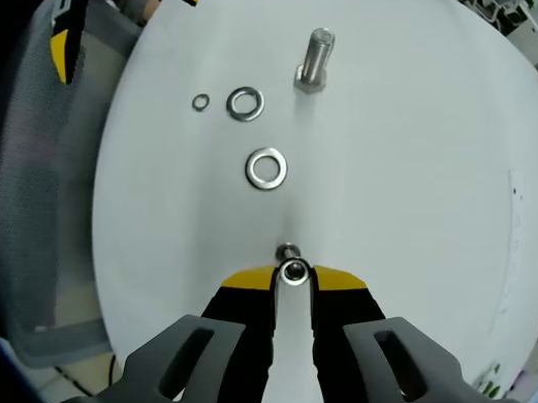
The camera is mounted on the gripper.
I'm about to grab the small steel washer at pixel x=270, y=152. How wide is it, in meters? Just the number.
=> 0.035
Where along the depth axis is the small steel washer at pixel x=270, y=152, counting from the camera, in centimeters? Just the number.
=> 18.8
